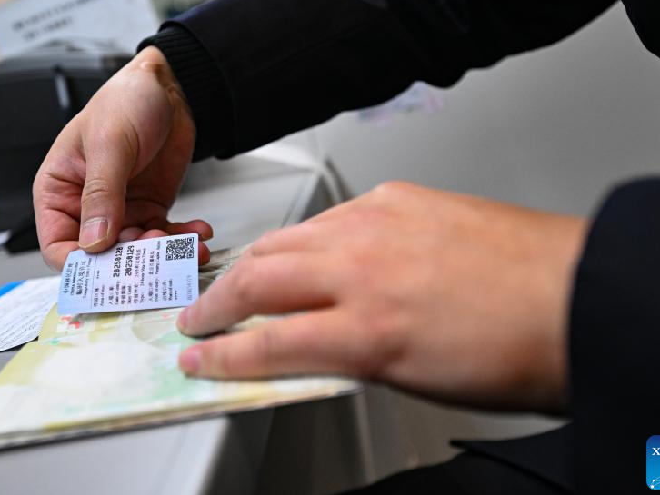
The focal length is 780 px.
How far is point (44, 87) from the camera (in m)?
0.758
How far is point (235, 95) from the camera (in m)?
0.544
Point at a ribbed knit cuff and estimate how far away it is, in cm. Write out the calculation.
Pixel: (197, 86)
Edge pixels: (169, 21), (225, 152)
Size in the image = √((225 − 169)² + (152 − 21)²) = 142 px
Physical size ≈ 9.8 cm
Depth = focal length × physical size ÷ size in the image = 780 × 9.8 ÷ 142 = 53.8 cm
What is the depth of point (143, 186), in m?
0.534
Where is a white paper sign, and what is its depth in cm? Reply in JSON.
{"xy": [80, 9], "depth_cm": 101.5}
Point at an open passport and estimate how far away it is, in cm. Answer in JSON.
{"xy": [114, 381], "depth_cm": 31.2}
